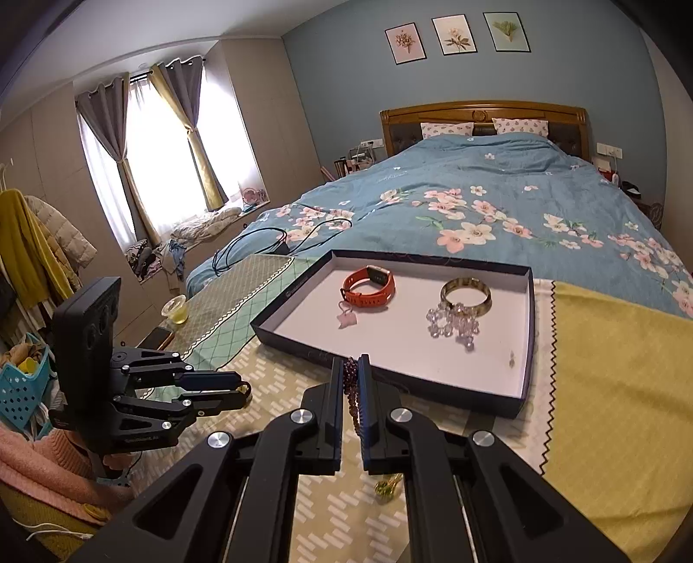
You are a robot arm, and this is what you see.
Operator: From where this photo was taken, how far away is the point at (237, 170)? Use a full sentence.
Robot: Measured from the camera, the point at (237, 170) is 2379 mm away.
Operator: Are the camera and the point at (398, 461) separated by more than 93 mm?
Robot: No.
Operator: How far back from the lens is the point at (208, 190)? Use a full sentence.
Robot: From the lens, the point at (208, 190) is about 2187 mm away.
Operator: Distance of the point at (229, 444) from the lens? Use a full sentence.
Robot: From where the picture was taken, the point at (229, 444) is about 63 mm away.
